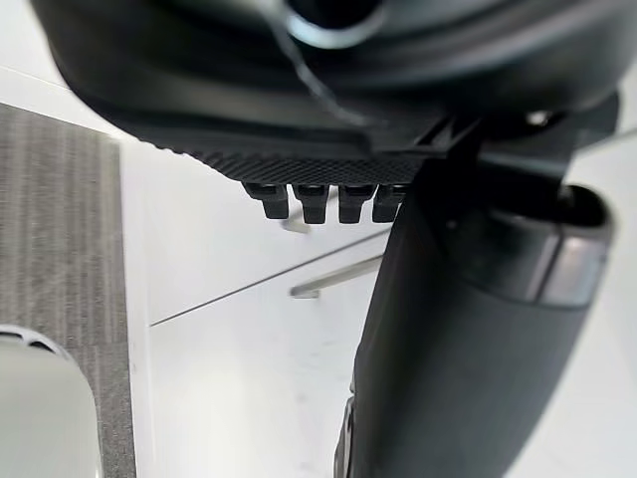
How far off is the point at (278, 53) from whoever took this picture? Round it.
Its depth is about 0.04 metres.
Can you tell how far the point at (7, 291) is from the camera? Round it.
Roughly 0.48 metres.
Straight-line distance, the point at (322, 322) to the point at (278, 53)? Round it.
Close to 0.25 metres.
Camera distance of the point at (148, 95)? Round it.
Around 0.04 metres.
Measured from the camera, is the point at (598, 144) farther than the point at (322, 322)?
Nope
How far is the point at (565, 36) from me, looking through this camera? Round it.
0.04 metres or so.
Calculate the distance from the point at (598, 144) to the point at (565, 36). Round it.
They're about 0.15 metres apart.
